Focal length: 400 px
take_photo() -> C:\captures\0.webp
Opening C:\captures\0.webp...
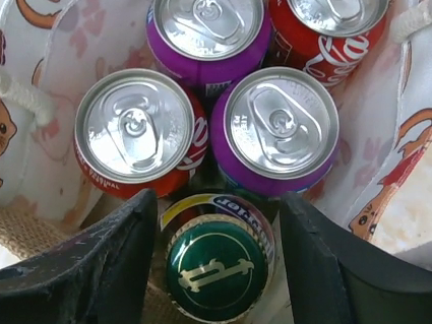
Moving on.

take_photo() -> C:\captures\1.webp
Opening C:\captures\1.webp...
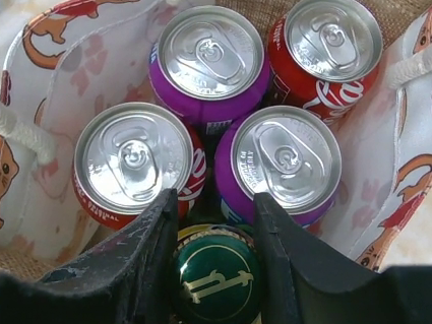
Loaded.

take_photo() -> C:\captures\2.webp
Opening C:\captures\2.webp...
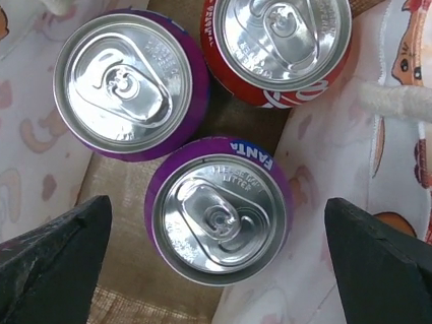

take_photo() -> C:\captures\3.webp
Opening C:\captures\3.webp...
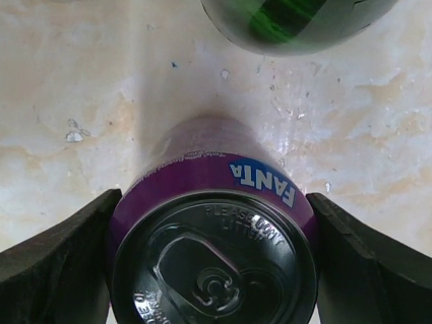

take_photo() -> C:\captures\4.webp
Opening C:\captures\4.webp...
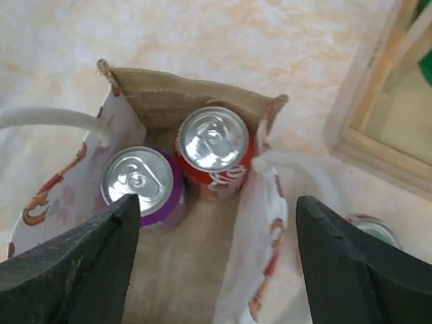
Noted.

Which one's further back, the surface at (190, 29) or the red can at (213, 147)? The surface at (190, 29).
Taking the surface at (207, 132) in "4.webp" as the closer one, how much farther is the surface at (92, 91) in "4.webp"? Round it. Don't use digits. Five inches.
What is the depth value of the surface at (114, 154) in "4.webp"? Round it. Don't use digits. Thirteen inches.
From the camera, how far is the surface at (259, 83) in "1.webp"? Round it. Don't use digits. Eight inches.
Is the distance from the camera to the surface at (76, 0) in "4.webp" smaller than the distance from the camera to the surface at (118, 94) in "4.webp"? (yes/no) No.
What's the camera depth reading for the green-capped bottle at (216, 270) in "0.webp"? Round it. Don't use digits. Six inches.
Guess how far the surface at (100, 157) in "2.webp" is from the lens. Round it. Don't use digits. Eleven inches.
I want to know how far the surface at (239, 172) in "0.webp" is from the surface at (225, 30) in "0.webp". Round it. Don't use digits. Three inches.
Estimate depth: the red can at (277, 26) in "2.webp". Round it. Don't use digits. Six inches.
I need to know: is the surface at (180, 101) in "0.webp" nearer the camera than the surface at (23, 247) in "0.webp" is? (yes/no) No.
